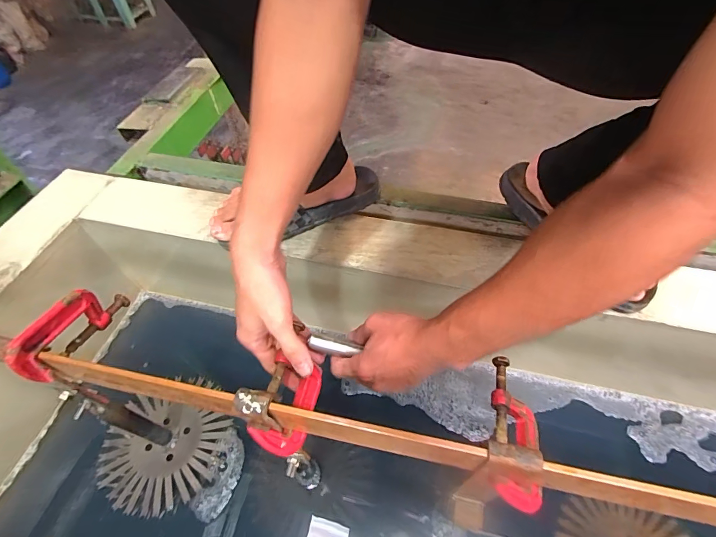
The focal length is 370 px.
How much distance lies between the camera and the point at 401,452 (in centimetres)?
32.9

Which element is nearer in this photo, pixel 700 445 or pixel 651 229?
pixel 651 229

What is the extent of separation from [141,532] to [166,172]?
0.583 metres

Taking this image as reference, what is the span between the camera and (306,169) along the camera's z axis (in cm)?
32.2

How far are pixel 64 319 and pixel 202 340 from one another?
17.41 inches

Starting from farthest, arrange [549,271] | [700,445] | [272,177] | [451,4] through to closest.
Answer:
1. [700,445]
2. [451,4]
3. [272,177]
4. [549,271]

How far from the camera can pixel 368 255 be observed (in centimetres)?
54.6

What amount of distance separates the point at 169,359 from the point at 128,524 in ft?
0.890

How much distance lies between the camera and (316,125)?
305mm

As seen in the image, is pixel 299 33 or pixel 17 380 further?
pixel 17 380

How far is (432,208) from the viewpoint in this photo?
601 mm

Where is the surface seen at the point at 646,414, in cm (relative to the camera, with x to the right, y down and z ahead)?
(48.5, 24.6, 60.5)

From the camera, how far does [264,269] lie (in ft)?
1.115

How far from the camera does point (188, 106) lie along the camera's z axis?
83.3cm

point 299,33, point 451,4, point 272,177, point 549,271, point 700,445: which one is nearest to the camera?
point 549,271

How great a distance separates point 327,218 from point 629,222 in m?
0.436

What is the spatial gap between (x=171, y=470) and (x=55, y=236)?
0.414m

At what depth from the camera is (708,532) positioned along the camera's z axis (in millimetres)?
399

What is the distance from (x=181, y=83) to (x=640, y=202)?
3.175ft

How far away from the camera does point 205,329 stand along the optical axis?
2.694 feet

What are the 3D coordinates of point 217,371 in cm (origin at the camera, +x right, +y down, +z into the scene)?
(-28.5, 20.8, 76.2)

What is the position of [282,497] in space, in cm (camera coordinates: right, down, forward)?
(-12.2, 37.1, 60.5)

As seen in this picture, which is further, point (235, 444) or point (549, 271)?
point (235, 444)
